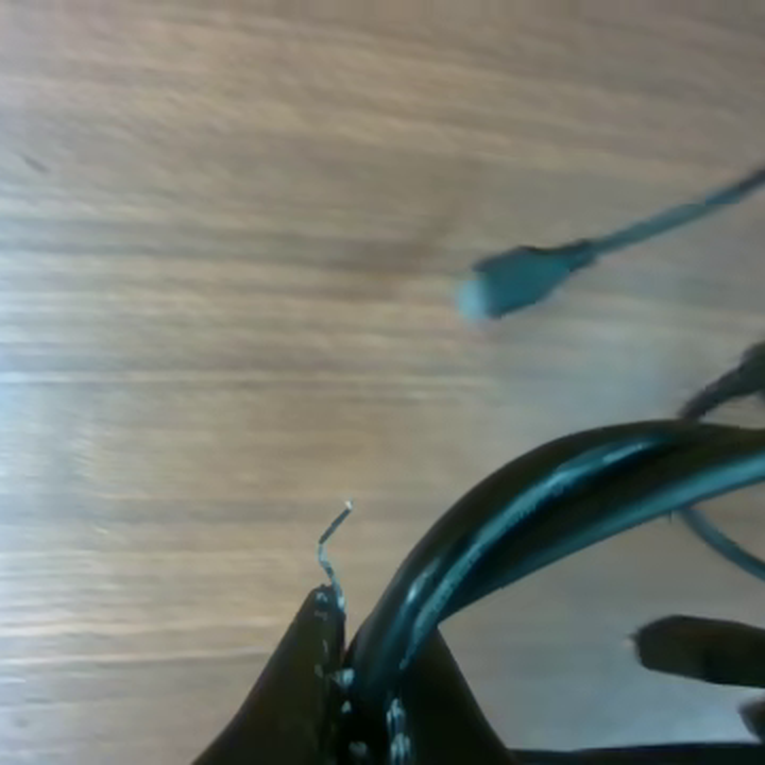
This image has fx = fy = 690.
What would you say the width of the small plug at (519, 275) is, in inches?
Edge to edge, the small plug at (519, 275) spans 1.0 inches.

How far away does the small plug at (519, 275) sit from the point where this was shot, in inches?
The camera is separated from the small plug at (519, 275) by 11.7 inches.

